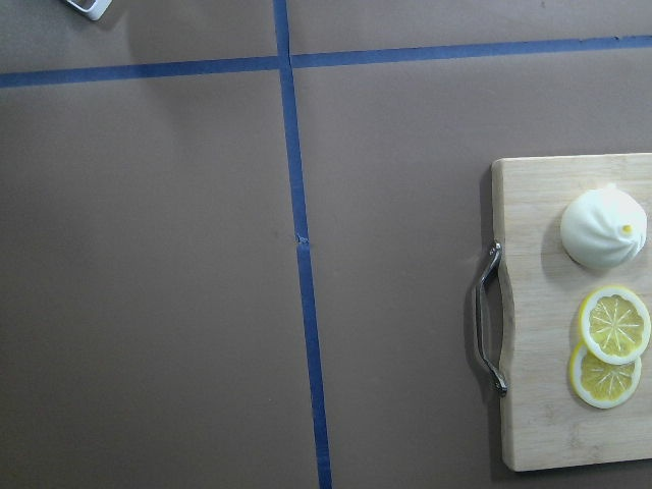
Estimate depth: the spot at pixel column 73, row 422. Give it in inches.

Around 13.7 inches.

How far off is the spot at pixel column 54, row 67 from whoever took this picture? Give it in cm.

Around 34.0 centimeters.

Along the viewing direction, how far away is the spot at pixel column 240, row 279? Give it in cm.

Around 35.5 centimeters.

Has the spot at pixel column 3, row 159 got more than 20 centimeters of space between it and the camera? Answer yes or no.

Yes.

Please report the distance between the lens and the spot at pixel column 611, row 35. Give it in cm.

Around 37.3 centimeters.

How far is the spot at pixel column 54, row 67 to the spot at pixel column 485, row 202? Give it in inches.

Around 13.2 inches.

